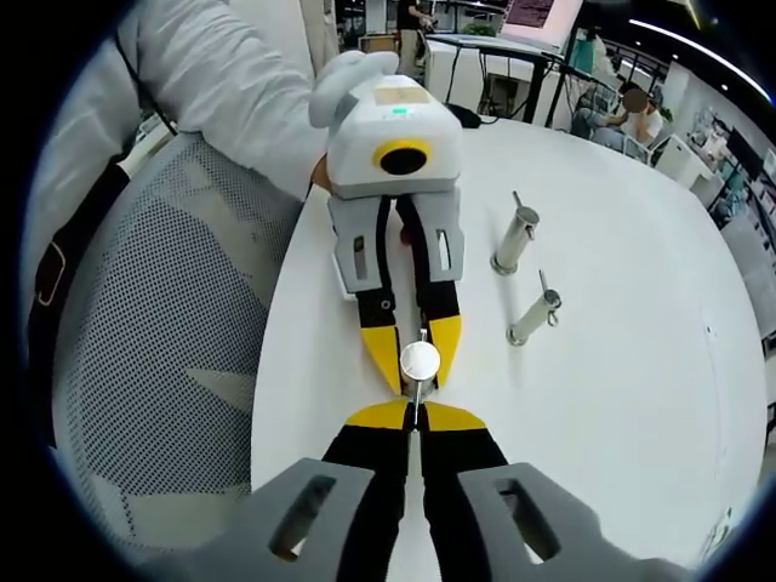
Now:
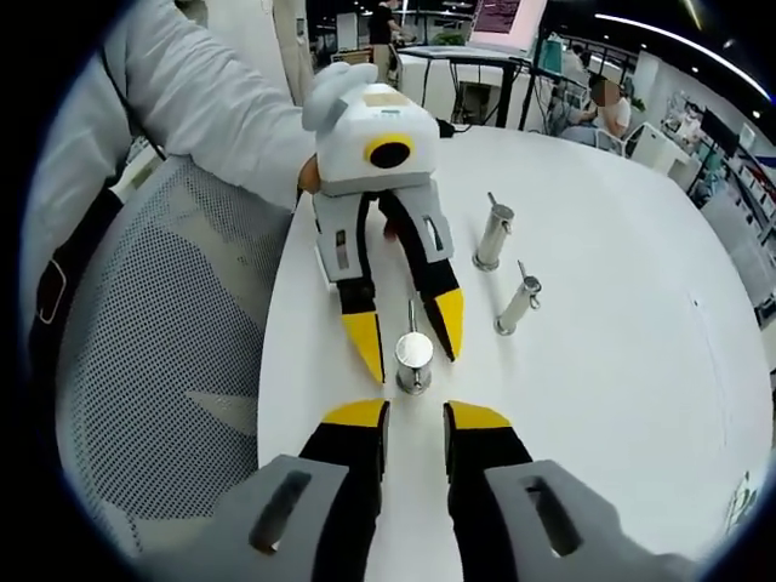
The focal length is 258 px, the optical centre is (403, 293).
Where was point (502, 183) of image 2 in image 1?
[528, 182]
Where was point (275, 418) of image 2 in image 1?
[273, 407]
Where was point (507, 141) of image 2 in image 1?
[534, 138]
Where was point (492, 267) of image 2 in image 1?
[511, 271]
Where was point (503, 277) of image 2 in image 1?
[521, 285]
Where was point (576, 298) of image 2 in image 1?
[591, 312]
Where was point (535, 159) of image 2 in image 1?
[562, 160]
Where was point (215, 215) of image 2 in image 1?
[226, 190]
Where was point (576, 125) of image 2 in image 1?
[604, 127]
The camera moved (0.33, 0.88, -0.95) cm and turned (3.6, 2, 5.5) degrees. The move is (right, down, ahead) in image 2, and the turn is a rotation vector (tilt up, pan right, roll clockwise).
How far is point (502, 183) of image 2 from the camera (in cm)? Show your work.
Match in image 1: (528, 182)
Lens distortion: too large to triangulate
Estimated depth ≈ 32.0 cm
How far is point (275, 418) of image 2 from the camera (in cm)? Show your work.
Match in image 1: (273, 407)
Lens distortion: too large to triangulate
Estimated depth ≈ 16.2 cm
